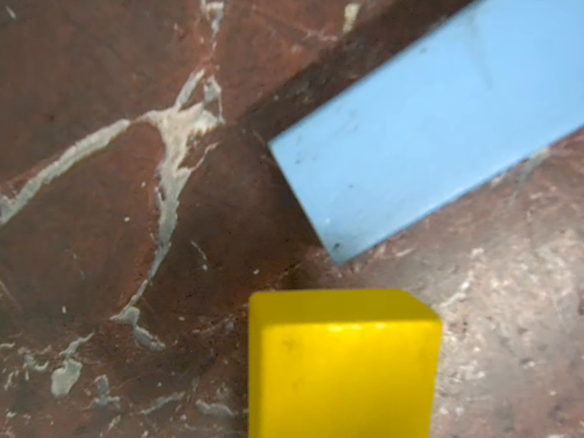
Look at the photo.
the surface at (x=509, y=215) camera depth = 11.6 cm
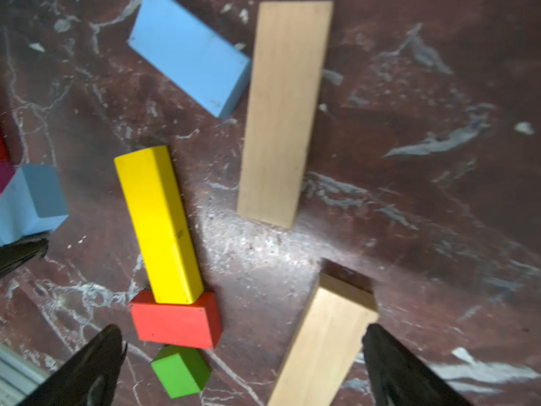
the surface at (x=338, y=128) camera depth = 12.0 cm
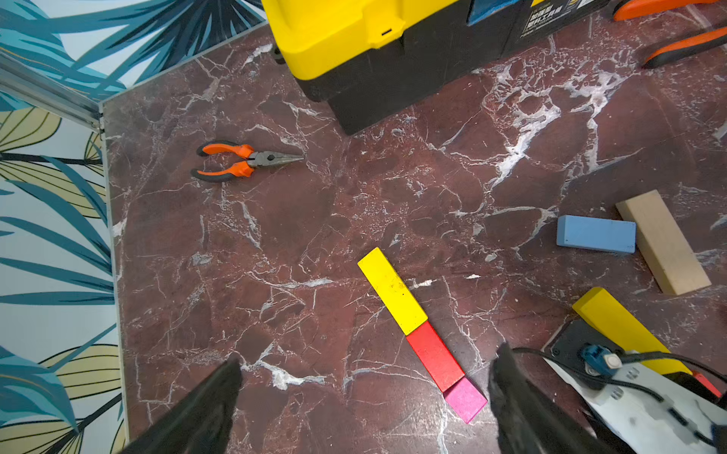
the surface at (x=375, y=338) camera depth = 28.9 cm
